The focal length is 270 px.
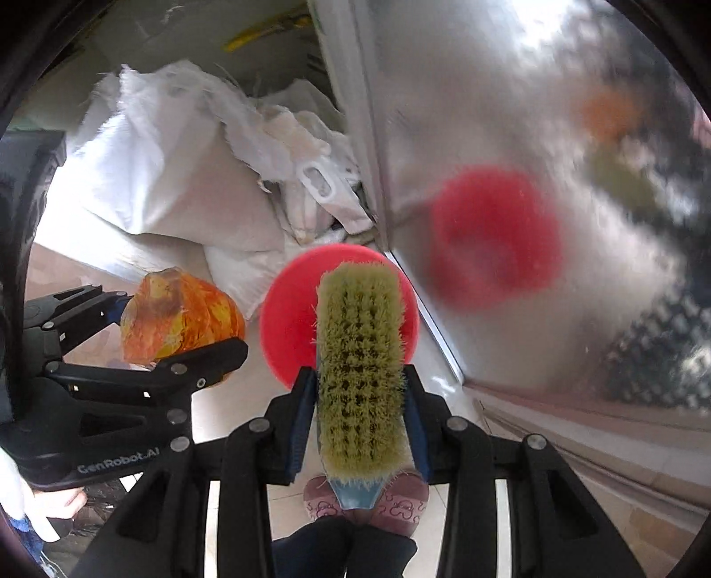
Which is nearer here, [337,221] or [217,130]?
[217,130]

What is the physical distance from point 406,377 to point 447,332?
36.5 centimetres

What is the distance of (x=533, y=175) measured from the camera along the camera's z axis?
3.51 inches

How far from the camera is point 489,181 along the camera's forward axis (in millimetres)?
125

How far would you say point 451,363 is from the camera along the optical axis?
0.450 metres

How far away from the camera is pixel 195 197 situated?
267 millimetres

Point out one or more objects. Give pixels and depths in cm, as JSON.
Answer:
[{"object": "scrubbing brush", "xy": [361, 356], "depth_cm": 10.0}, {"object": "jar", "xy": [178, 316], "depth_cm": 11.4}, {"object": "red bin", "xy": [289, 320], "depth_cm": 40.2}]

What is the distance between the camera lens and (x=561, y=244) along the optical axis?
3.78 inches

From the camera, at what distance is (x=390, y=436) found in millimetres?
93

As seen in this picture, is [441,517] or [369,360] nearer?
[369,360]

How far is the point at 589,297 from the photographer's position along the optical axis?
9.2 centimetres

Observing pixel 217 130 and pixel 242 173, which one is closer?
pixel 217 130

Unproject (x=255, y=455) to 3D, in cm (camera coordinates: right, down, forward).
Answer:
(-2.8, 4.2, 6.1)

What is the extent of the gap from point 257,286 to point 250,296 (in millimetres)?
22

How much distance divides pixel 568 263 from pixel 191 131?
32.8 cm

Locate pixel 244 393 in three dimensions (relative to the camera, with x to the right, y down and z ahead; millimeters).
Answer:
(-269, 216, 570)

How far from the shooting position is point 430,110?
127 millimetres

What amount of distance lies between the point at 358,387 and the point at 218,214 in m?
0.335
